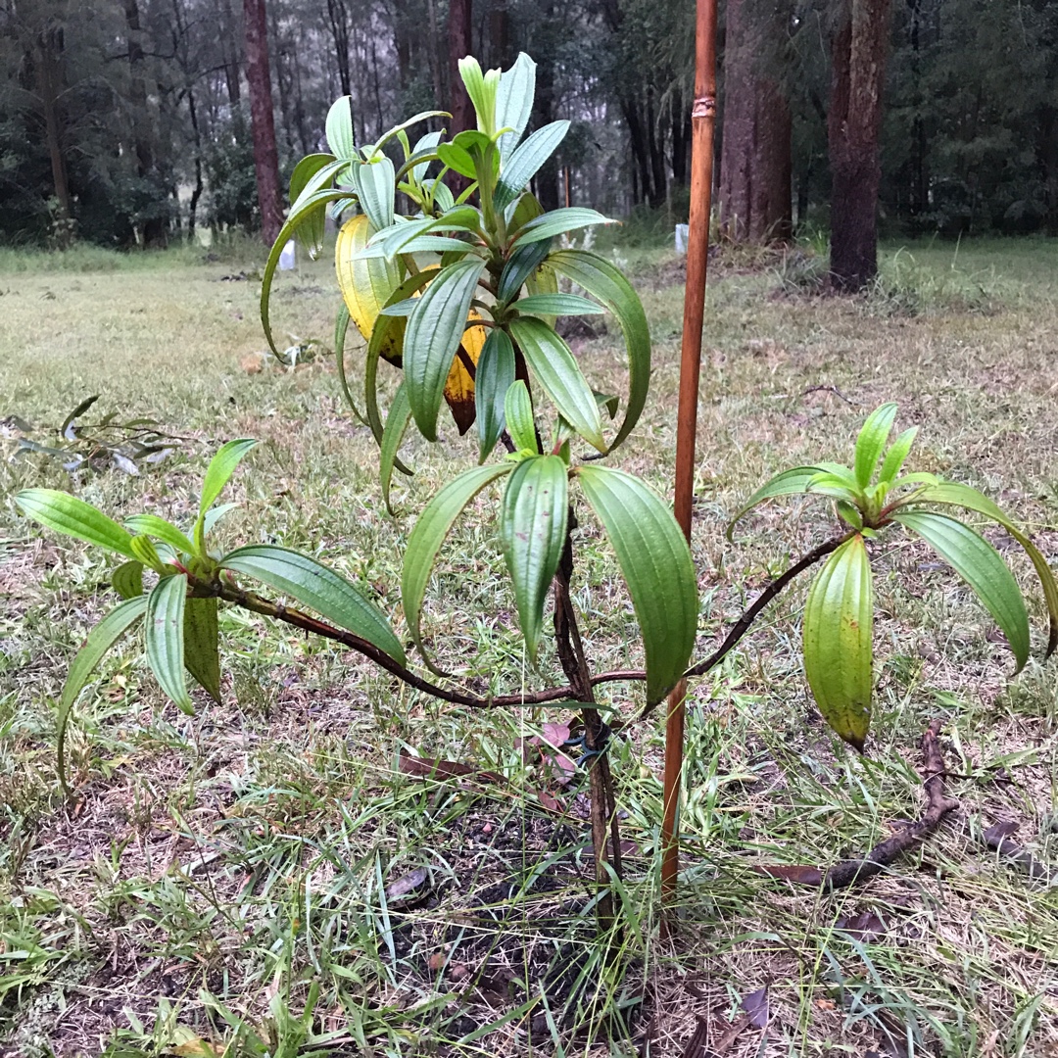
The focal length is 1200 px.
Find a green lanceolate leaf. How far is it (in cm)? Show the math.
Location: (649, 569)
Edges: (616, 470), (682, 673)
Size in the image = sqrt((682 - 616)^2 + (673 - 470)^2) = 213 px
True size: about 12.1 cm
Depth = focal length * true size / size in the image = 1200 * 12.1 / 213 = 68.2 cm
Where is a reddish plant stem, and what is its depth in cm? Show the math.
Location: (593, 732)
Edges: (570, 506), (611, 926)
Size in the image = sqrt((611 - 570)^2 + (926 - 506)^2) = 422 px
True size: about 30.9 cm
Depth = focal length * true size / size in the image = 1200 * 30.9 / 422 = 87.9 cm
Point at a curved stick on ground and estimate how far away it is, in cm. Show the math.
Location: (889, 843)
Edges: (816, 886), (942, 780)
Size in the image = sqrt((942 - 816)^2 + (886 - 780)^2) = 165 px
True size: about 14.0 cm
Depth = focal length * true size / size in the image = 1200 * 14.0 / 165 = 101.8 cm
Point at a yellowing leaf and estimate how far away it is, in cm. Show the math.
Location: (364, 279)
Edges: (349, 219), (391, 361)
Size in the image = sqrt((391 - 349)^2 + (361 - 219)^2) = 148 px
True size: about 10.3 cm
Depth = focal length * true size / size in the image = 1200 * 10.3 / 148 = 83.5 cm
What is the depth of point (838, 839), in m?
1.030
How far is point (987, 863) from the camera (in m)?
0.995
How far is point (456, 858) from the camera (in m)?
1.035
